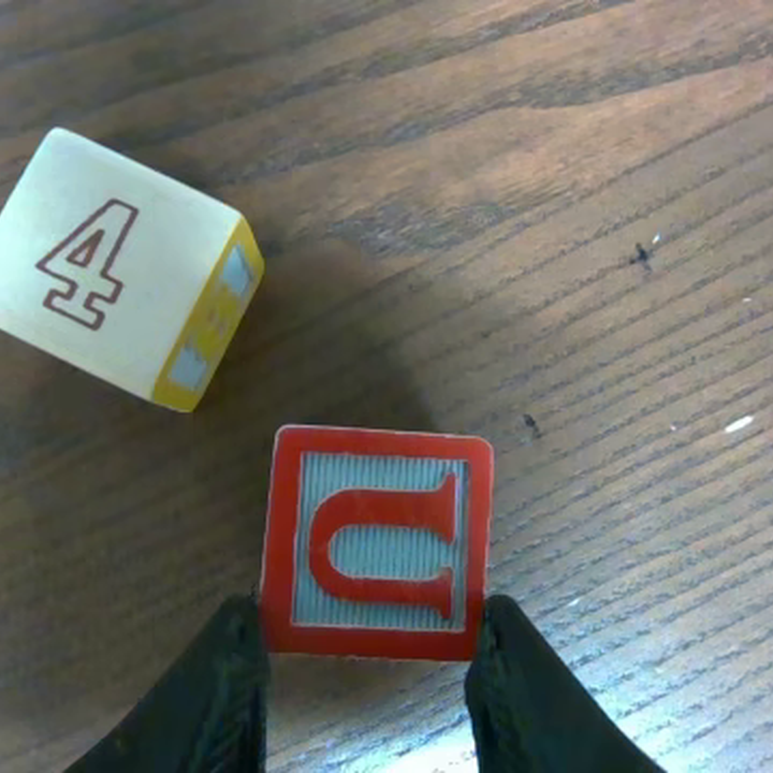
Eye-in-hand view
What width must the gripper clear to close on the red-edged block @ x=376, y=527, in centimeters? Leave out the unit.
2.8
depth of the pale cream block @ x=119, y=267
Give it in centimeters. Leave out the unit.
9.5
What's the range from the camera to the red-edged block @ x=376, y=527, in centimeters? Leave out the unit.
9.1
